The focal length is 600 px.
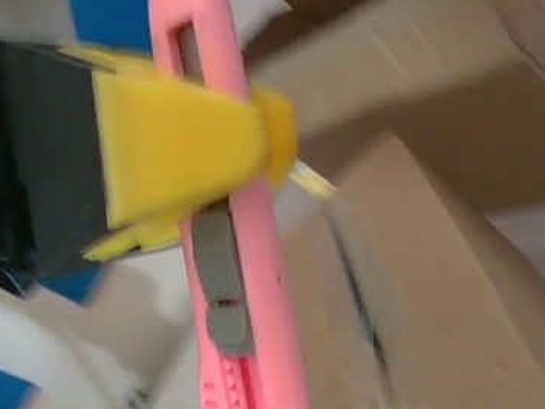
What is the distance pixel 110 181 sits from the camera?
0.134 metres

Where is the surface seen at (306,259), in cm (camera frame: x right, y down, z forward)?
(2.3, 3.8, 40.3)

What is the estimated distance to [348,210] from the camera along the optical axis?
39.9 centimetres

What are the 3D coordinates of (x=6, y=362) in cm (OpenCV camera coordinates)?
(-34.7, 20.6, 76.0)

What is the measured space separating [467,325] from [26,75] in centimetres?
21.7

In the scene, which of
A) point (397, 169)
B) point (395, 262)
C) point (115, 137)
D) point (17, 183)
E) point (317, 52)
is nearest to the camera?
point (115, 137)

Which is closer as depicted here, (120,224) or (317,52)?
(120,224)

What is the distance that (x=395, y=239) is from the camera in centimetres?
34.9

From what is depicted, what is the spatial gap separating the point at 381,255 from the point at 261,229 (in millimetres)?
216

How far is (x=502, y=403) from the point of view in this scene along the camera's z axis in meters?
0.241

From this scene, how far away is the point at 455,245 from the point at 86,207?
0.222 metres

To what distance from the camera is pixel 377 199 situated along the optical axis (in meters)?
0.383

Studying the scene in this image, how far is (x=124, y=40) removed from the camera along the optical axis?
777 mm

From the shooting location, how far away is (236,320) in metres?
0.146

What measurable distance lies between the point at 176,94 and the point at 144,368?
0.787 meters

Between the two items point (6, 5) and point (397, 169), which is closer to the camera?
point (6, 5)

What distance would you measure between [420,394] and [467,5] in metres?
0.215

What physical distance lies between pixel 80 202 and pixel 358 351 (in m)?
0.215

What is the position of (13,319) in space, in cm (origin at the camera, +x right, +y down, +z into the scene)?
(-33.5, 14.8, 75.7)

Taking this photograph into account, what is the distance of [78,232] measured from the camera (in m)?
0.143

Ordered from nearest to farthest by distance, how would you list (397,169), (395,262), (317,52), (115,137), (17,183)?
(115,137)
(17,183)
(395,262)
(397,169)
(317,52)

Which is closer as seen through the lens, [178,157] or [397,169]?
[178,157]

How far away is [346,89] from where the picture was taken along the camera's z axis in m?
0.437
